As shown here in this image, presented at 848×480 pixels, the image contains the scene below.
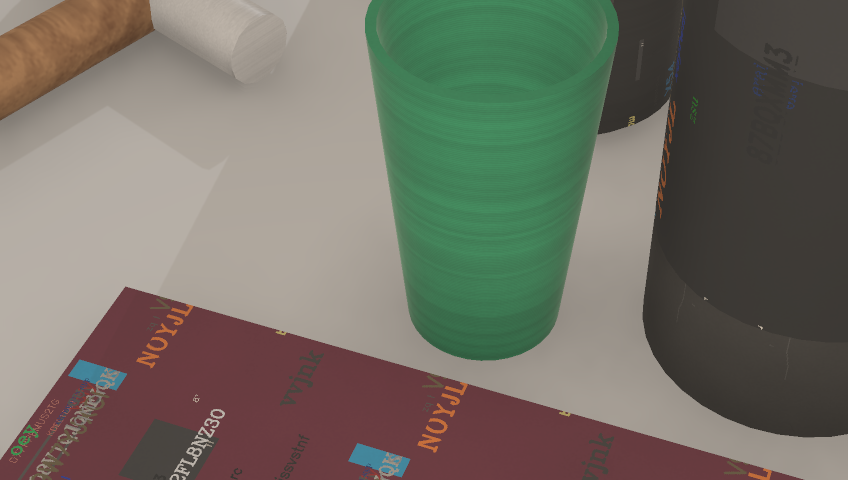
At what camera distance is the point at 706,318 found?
1.407 ft

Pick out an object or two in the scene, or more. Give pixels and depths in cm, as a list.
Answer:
- cup [488, 157]: 39.7 cm

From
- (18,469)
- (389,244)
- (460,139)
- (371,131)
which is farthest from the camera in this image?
(371,131)

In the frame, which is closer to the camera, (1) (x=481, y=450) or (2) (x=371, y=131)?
(1) (x=481, y=450)

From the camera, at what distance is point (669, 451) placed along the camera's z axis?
422 mm

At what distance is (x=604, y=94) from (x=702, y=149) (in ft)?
0.099

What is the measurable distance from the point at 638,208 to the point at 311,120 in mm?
119

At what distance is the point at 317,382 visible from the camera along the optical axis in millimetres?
440

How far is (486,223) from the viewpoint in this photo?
1.366 feet

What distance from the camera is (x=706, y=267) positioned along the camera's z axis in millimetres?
418

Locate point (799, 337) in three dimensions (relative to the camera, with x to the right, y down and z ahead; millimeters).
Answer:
(100, 26, 414)

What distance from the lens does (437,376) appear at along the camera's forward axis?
1.449 ft

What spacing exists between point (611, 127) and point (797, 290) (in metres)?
0.139

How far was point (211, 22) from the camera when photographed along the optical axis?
0.547m

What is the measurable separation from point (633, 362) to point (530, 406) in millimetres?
45

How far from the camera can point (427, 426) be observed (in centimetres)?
42.9

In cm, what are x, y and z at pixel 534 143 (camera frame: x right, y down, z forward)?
(2.8, -2.4, 39.6)

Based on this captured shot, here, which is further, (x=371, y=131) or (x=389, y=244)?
(x=371, y=131)
